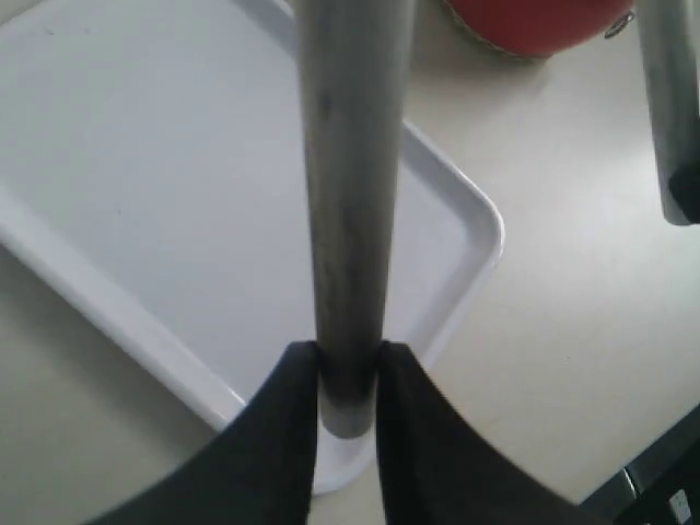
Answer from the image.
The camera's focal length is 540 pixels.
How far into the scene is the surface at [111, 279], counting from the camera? I'd say 0.246 metres.
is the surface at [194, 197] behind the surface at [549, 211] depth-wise no
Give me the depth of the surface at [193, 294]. The depth is 0.256 metres.
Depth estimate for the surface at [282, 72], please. Roughly 0.311 metres.
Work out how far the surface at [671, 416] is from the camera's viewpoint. 0.335 metres, roughly.
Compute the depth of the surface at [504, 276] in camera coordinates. Maybe 0.322 metres.
